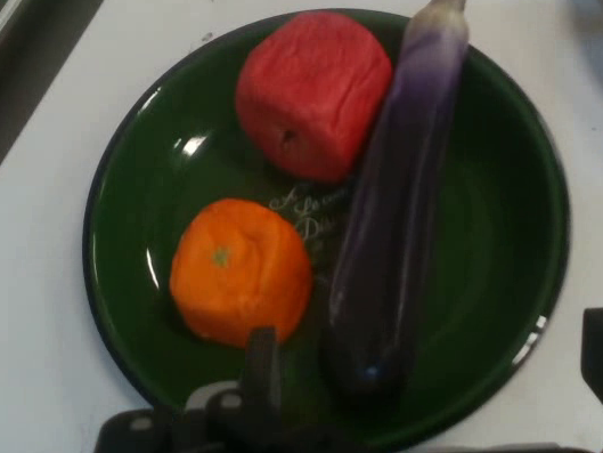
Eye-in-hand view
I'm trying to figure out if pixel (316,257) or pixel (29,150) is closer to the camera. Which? pixel (316,257)
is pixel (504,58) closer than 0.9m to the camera Yes
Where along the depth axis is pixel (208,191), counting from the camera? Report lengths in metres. 0.360
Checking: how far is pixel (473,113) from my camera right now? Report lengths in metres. 0.348
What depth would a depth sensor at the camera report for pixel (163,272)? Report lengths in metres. 0.344
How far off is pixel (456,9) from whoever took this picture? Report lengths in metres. 0.325
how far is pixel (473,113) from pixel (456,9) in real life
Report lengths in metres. 0.052
